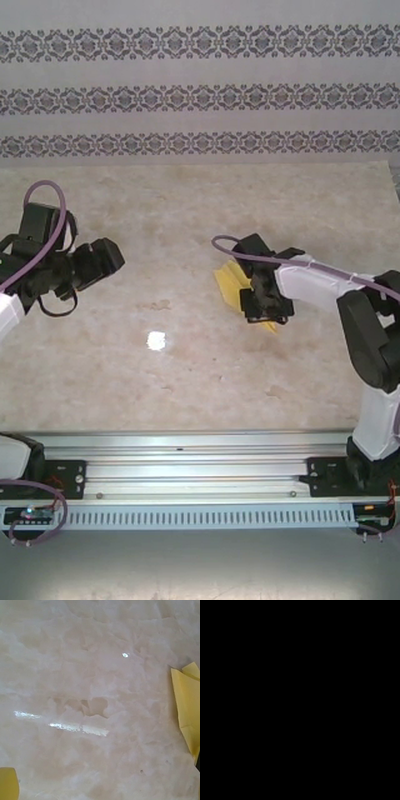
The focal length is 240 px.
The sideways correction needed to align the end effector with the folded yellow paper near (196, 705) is 146 millimetres right.
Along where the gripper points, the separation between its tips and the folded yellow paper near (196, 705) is 281 millimetres.
